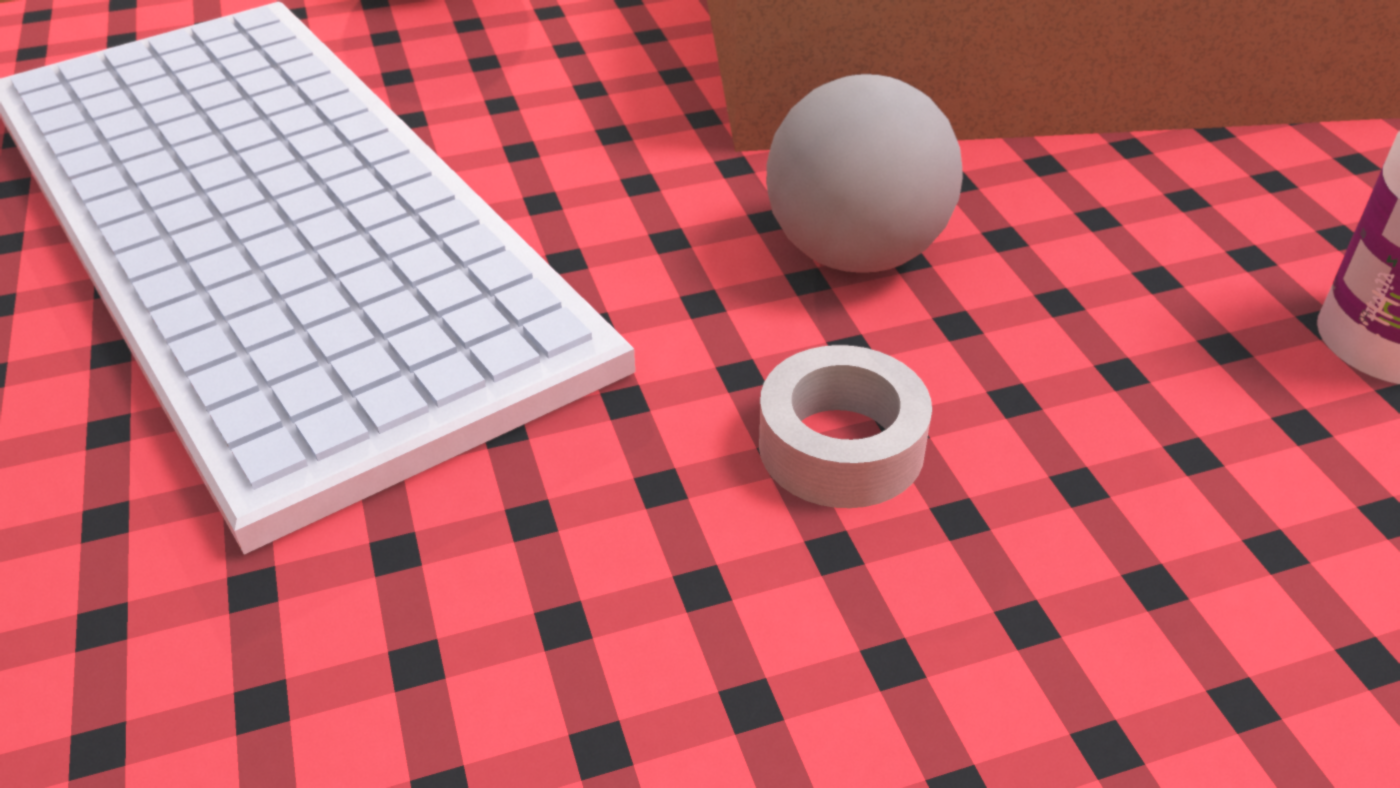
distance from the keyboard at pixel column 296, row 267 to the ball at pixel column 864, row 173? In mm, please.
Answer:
approximately 192 millimeters
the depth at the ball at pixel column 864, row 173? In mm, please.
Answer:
approximately 389 millimeters
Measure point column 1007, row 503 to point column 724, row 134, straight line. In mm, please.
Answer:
approximately 218 millimeters
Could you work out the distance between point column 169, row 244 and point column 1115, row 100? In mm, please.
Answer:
approximately 364 millimeters
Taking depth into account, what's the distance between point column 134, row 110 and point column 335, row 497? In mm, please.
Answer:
approximately 234 millimeters
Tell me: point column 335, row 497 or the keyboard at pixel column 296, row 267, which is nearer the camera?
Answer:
point column 335, row 497
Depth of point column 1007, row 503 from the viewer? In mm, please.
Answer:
approximately 356 millimeters
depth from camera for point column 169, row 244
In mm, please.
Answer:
approximately 429 millimeters
